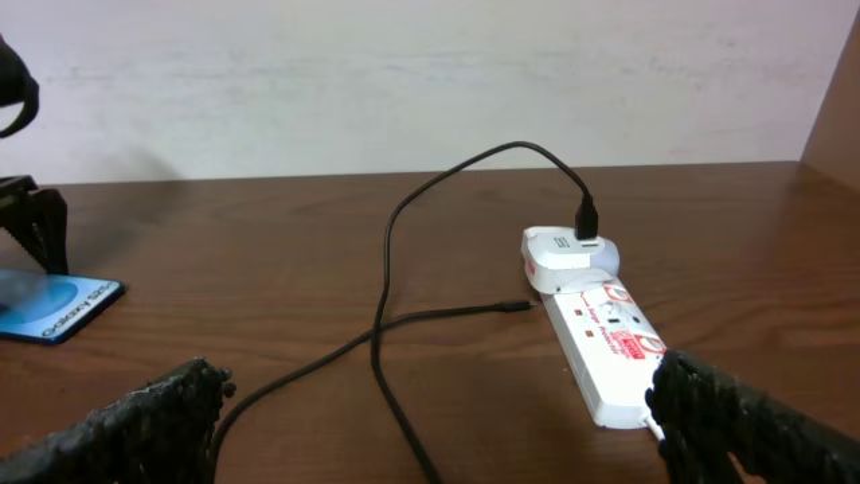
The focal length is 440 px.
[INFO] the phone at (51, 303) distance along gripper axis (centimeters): 24.0
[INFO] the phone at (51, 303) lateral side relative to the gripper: left
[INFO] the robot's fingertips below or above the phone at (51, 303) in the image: below
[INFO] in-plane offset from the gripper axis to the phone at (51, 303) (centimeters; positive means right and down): (-32.2, 13.2)
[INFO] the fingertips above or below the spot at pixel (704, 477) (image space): above
